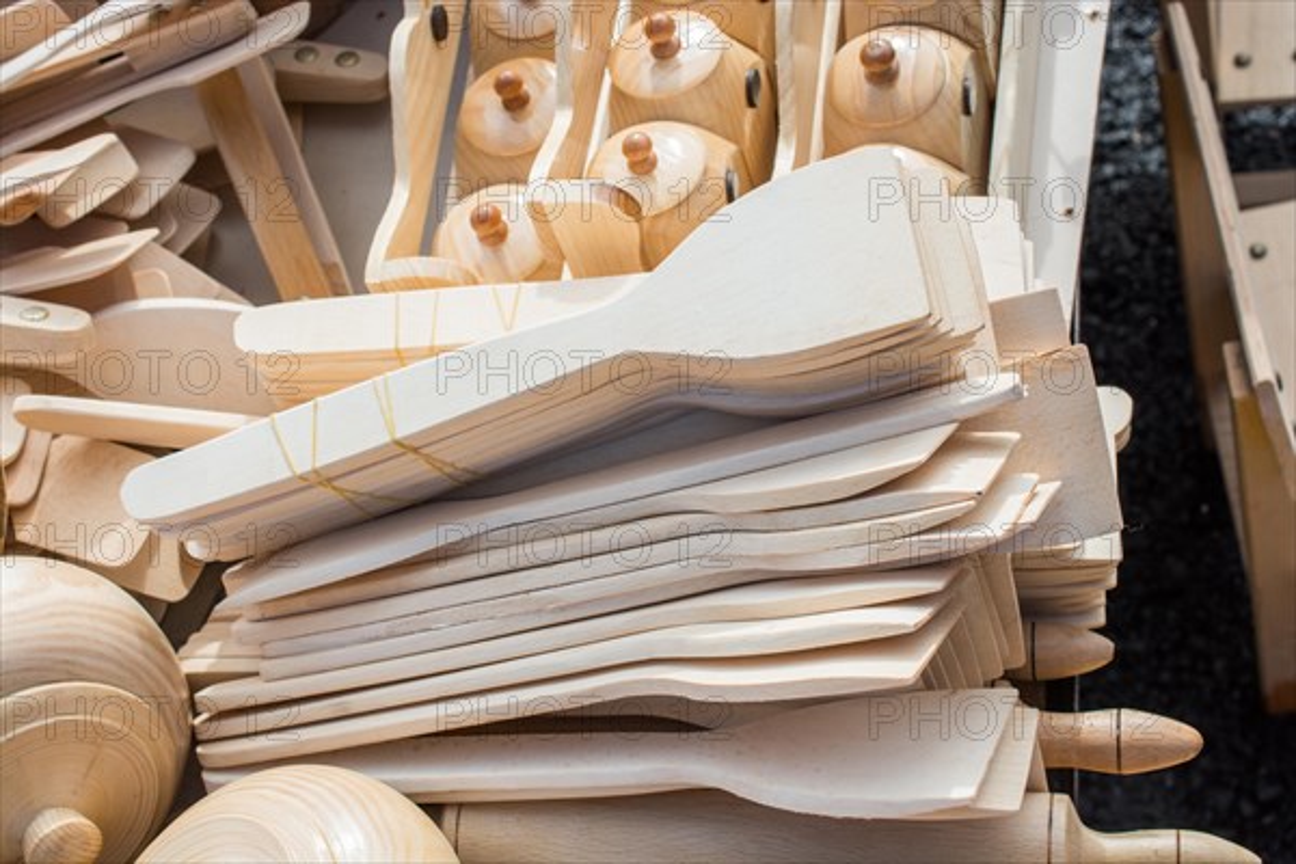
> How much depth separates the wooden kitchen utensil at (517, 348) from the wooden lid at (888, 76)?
14.4 cm
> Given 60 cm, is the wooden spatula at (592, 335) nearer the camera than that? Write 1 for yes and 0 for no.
0
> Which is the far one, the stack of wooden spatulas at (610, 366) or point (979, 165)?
point (979, 165)
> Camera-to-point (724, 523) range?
92.7 cm
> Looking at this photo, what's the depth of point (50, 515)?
110.8 cm
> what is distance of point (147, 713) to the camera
100.9 cm
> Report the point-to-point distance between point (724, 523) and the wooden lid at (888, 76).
24.0 cm
